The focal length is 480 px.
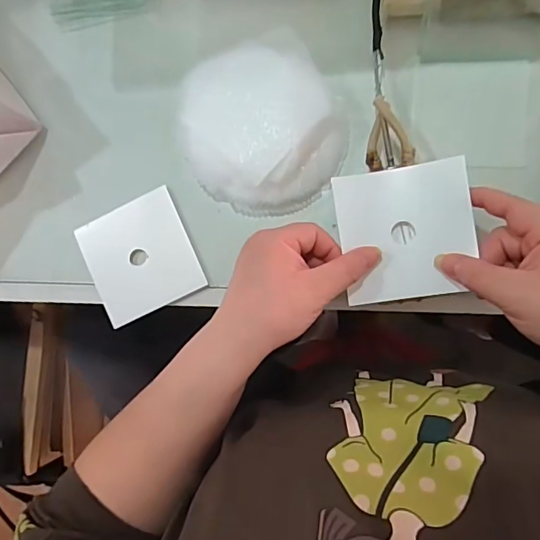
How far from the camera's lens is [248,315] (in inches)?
12.65

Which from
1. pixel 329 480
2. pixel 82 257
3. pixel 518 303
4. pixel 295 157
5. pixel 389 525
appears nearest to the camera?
pixel 389 525

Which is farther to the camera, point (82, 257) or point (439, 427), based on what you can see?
point (82, 257)

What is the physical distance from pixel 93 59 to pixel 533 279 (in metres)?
0.42

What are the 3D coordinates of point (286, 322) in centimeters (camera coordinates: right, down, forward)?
(1.1, 3.5, 31.4)

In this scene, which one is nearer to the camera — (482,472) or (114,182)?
(482,472)

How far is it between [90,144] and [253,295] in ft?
0.82

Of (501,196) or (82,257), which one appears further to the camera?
(82,257)

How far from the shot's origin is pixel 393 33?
413mm

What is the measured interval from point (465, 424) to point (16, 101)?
17.76 inches

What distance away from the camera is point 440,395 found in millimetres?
323

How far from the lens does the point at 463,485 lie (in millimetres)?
253

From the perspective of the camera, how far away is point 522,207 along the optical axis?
30.8 centimetres

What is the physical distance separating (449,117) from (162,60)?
26.3 cm

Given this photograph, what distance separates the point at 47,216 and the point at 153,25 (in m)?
0.20

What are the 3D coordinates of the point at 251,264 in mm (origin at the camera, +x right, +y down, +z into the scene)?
(-13, -4, 335)

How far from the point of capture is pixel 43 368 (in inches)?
26.36

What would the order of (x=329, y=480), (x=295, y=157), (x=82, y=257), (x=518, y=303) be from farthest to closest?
(x=82, y=257), (x=295, y=157), (x=518, y=303), (x=329, y=480)

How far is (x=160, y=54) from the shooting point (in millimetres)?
448

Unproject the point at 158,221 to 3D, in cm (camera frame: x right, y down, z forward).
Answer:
(-10.1, -4.3, 43.4)

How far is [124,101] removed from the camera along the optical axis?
45.3 cm

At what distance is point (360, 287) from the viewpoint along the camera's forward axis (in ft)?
1.16

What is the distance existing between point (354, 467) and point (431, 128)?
279 millimetres
